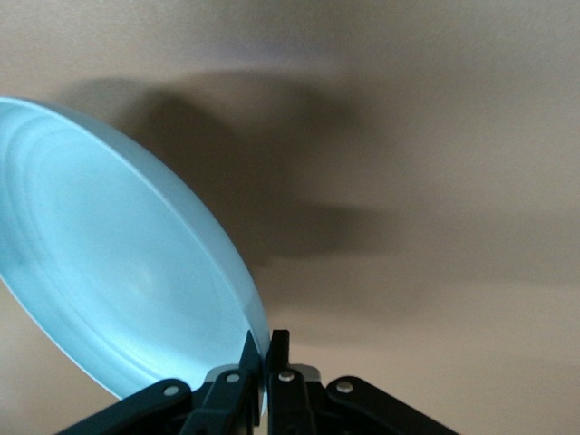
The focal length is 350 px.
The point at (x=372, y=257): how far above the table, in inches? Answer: Around 0.0 inches
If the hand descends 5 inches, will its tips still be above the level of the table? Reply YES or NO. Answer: NO
